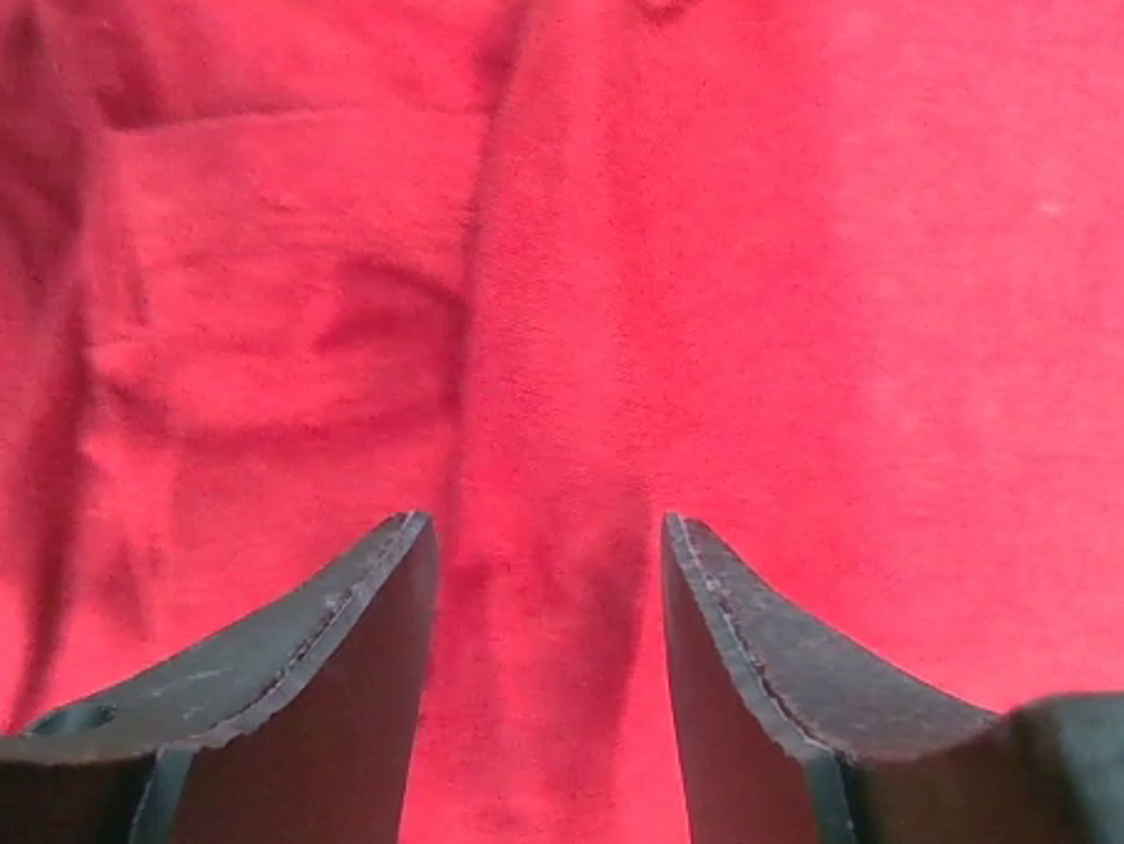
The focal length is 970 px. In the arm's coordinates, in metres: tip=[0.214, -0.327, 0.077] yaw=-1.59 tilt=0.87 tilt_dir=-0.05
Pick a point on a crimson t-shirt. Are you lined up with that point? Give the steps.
Crimson t-shirt: pixel (974, 268)
Where the gripper would land, going straight down: (548, 511)
Gap right in the image ≈ 0.089 m
Gap up in the image ≈ 0.047 m
Image right, in the arm's axes = (cos(yaw), sin(yaw)) = (cos(-1.59), sin(-1.59)) = (-0.019, -1.000)
Image up, in the arm's axes = (-sin(yaw), cos(yaw)) = (1.000, -0.019)
Move = gap right × image right + gap up × image up = 0.089 × (-0.019, -1.000) + 0.047 × (1.000, -0.019) = (0.045, -0.090) m
Goal = tip + move = (0.214, -0.327) + (0.045, -0.090) = (0.259, -0.417) m
Distance to move = √(0.045² + (-0.090)²) = 0.101 m
Lined up (within 0.02 m)? 0.101 ≥ 0.02, so no
